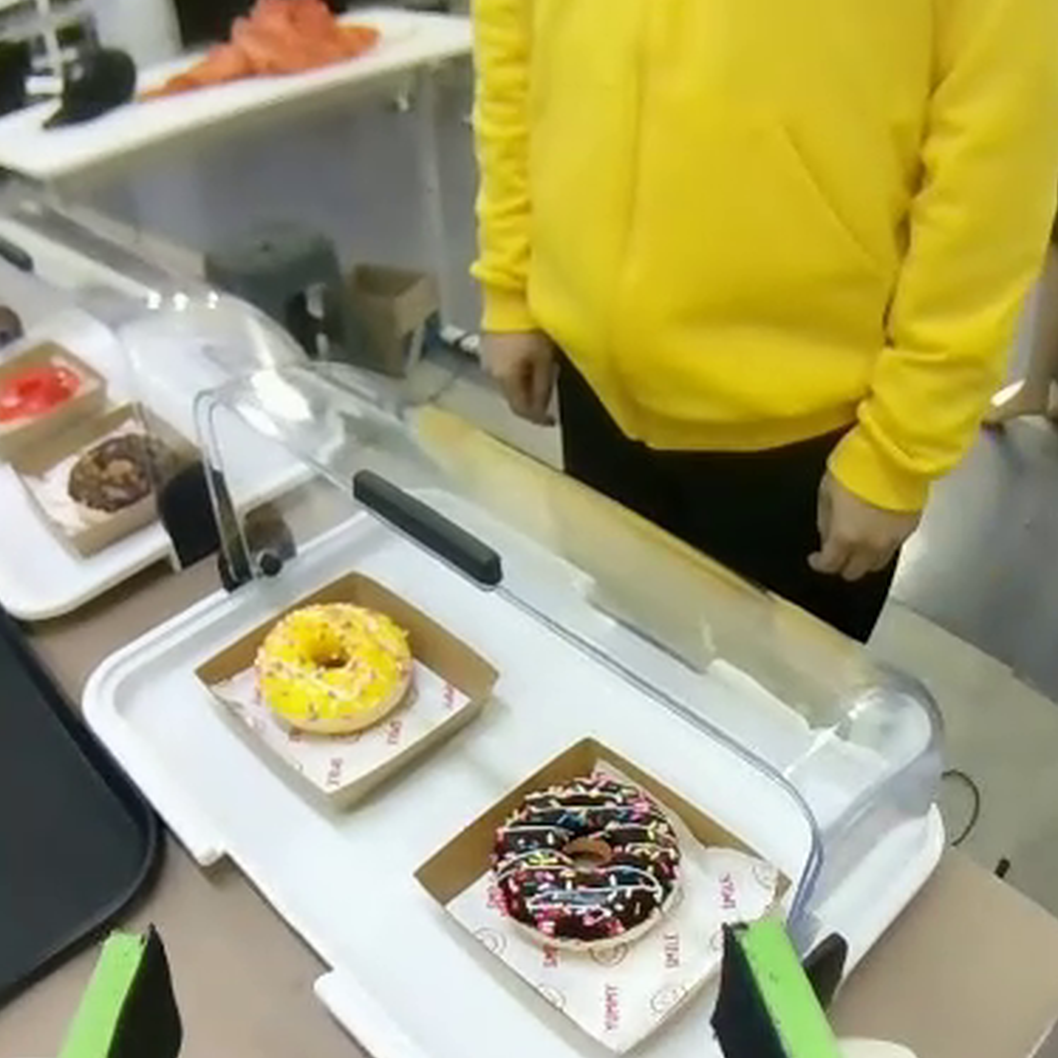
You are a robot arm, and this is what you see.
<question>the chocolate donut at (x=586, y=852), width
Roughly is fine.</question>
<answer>Approximately 9cm.</answer>
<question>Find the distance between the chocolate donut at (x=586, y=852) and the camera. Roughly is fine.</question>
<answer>Approximately 50cm.</answer>
